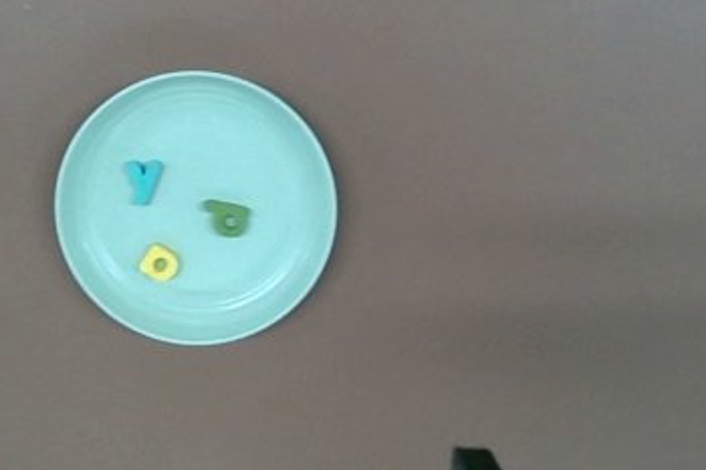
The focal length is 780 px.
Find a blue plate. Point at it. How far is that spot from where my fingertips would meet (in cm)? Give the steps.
Where the fingertips would meet: pixel (228, 465), depth ≈ 16.4 cm
Blue plate: pixel (196, 196), depth ≈ 57.2 cm
Ahead = object depth − fingertip depth = 57.2 − 16.4 = 40.8 cm
Right of the fingertips ≈ -5.0 cm
Down from the fingertips ≈ -4.8 cm
Straight-line distance = √(ahead² + right² + down²) = √(40.8² + (-5.0)² + (-4.8)²) = 41.4 cm
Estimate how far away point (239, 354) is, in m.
0.598
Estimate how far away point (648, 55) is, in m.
0.559
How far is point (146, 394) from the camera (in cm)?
60.4
